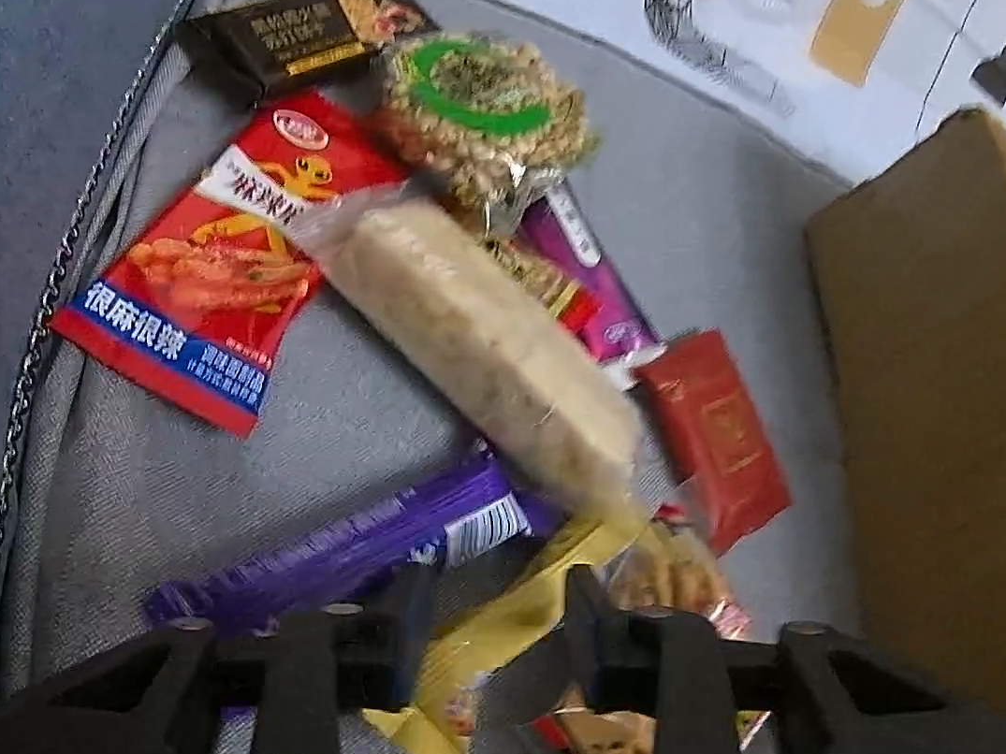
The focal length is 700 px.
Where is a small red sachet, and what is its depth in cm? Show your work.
Pixel: (717, 434)
Edge pixels: (666, 342), (758, 529)
Apparent span = sqrt((758 - 666)^2 + (529 - 342)^2) = 208 px
Physical span: about 8.2 cm
Distance = focal length * physical span / apparent span = 700 * 8.2 / 208 = 27.6 cm
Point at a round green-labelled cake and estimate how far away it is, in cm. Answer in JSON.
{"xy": [488, 111], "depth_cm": 23.2}
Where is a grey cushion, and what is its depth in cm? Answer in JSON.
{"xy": [165, 481], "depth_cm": 17.0}
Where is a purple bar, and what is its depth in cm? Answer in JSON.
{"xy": [352, 551], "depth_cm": 16.6}
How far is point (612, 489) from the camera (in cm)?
20.5
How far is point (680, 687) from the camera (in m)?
0.08
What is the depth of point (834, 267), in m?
0.34
